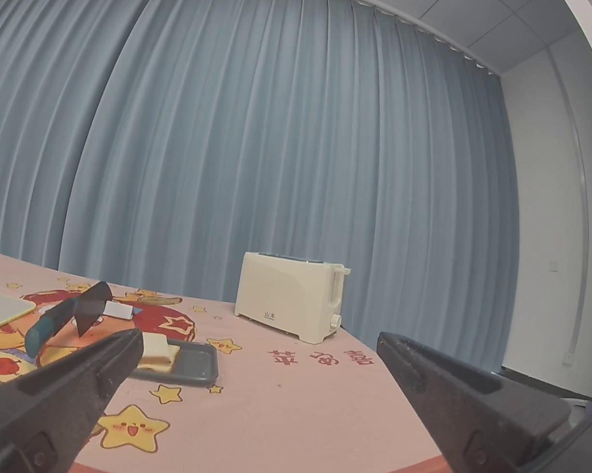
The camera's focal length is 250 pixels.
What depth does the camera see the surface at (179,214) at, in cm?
Maybe 108 centimeters.

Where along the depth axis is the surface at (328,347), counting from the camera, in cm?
Estimated at 47 centimeters.

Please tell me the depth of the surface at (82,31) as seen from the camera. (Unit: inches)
About 35 inches.

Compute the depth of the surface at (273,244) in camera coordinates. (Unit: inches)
Roughly 47 inches.

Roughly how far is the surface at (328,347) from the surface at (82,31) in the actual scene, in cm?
Around 203 centimeters.

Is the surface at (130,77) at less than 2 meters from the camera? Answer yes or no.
yes

